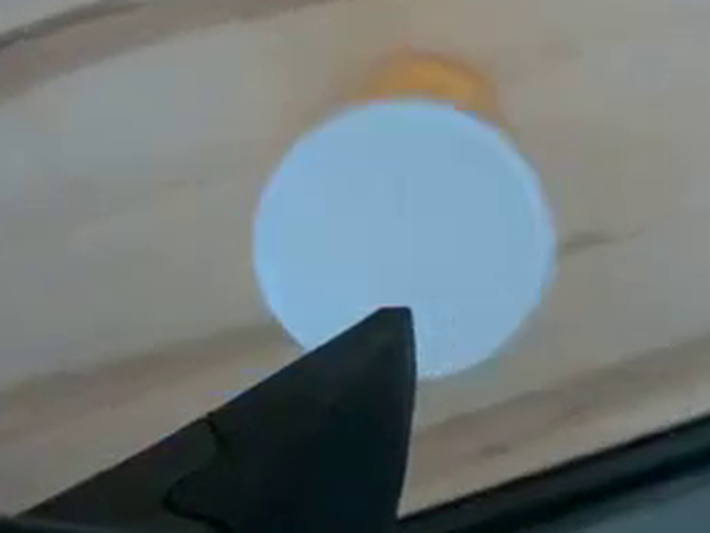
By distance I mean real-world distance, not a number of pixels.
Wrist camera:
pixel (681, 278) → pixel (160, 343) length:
4.9 in
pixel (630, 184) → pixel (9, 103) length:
5.3 in
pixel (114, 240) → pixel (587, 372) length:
4.5 in
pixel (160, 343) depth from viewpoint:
8.7 in
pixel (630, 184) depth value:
7.5 in
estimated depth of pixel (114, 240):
8.3 in
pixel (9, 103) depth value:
7.9 in
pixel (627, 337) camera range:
8.1 in
